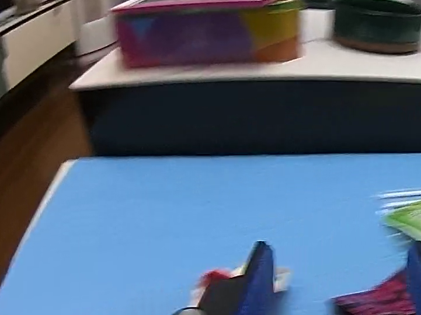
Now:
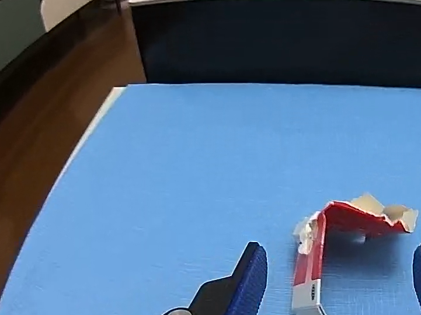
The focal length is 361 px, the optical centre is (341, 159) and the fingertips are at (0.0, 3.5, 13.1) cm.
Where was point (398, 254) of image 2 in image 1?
[283, 307]
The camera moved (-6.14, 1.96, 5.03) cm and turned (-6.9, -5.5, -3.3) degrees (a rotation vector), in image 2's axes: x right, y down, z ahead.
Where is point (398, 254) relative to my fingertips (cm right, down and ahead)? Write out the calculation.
In image 1: (283, 307)
Lens distortion: too large to triangulate
Depth ≈ 23.2 cm
Right of the camera ≈ 3.8 cm
Down from the camera ≈ 6.3 cm
Offset = (right, down, depth) − fingertips = (3.8, 6.3, 23.2) − (0.0, 3.5, 13.1) = (3.8, 2.8, 10.1) cm
Is that point where the fingertips would close? no
